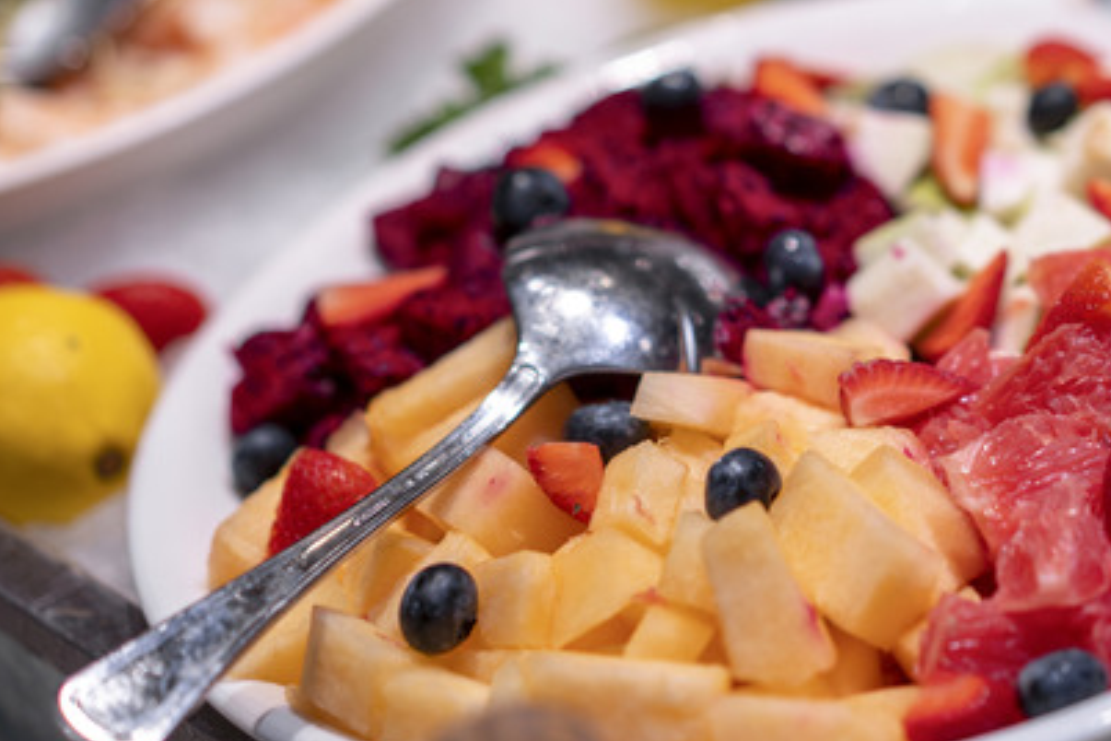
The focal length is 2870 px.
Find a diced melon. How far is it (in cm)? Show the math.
Location: (797, 736)
Opposite edges: (714, 736), (905, 734)
Span in the image = sqrt((905 - 714)^2 + (736 - 734)^2) = 191 px
Real span: about 3.9 cm
Distance = focal length * real span / span in the image = 2870 * 3.9 / 191 = 58.6 cm
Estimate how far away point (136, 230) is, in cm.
89.9
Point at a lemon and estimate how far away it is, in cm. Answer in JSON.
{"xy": [31, 399], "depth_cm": 74.0}
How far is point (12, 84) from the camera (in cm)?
95.7
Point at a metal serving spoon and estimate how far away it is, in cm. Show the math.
Location: (554, 344)
Opposite edges: (78, 736), (697, 244)
Span in the image = sqrt((697 - 78)^2 + (736 - 244)^2) = 791 px
Real span: about 19.1 cm
Distance = focal length * real span / span in the image = 2870 * 19.1 / 791 = 69.3 cm
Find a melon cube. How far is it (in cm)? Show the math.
Location: (623, 703)
Opposite edges: (501, 670), (703, 728)
Span in the image = sqrt((703 - 501)^2 + (728 - 670)^2) = 210 px
Real span: about 4.3 cm
Distance = focal length * real span / span in the image = 2870 * 4.3 / 210 = 58.8 cm
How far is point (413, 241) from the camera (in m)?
0.778
